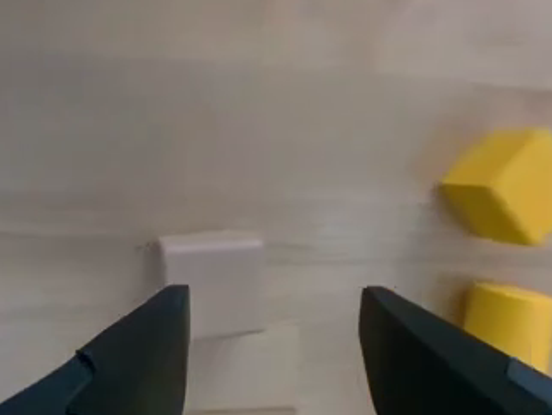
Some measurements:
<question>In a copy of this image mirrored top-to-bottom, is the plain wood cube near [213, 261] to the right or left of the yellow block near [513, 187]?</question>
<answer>left</answer>
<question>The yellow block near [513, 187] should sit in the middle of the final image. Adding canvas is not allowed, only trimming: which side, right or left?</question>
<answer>left</answer>
